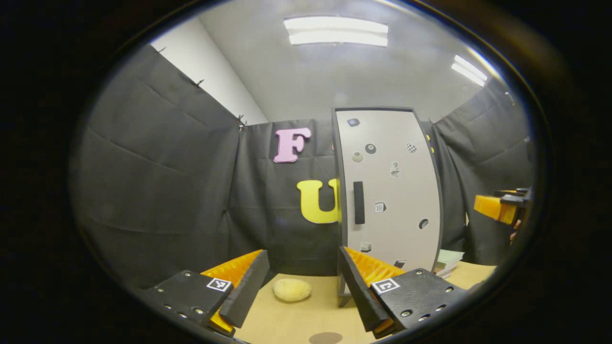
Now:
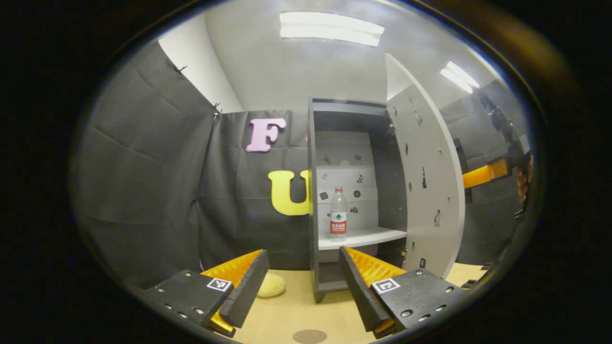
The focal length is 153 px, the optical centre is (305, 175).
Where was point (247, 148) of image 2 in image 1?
[275, 159]
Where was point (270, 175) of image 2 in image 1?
[299, 184]
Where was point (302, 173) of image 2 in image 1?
[330, 181]
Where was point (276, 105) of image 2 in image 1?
[300, 115]
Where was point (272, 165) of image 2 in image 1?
[300, 175]
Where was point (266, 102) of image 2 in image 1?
[290, 112]
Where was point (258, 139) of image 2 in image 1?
[285, 150]
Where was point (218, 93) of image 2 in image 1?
[240, 105]
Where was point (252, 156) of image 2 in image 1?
[280, 167]
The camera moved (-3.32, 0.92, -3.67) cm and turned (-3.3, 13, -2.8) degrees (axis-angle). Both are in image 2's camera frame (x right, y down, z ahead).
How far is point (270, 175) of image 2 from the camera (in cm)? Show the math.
In image 1: (299, 184)
Lens distortion: small
Corrected for the turn = (299, 184) rotated by (3.3, -13, 2.8) degrees = (263, 174)
Parallax in x = 263 - 270 = -7 px, too small to triangulate
Depth: about 101.1 cm
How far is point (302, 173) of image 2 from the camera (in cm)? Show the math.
In image 1: (330, 181)
Lens distortion: small
Corrected for the turn = (330, 181) rotated by (3.3, -13, 2.8) degrees = (295, 172)
Parallax in x = 295 - 302 = -7 px, too small to triangulate
Depth: about 102.8 cm
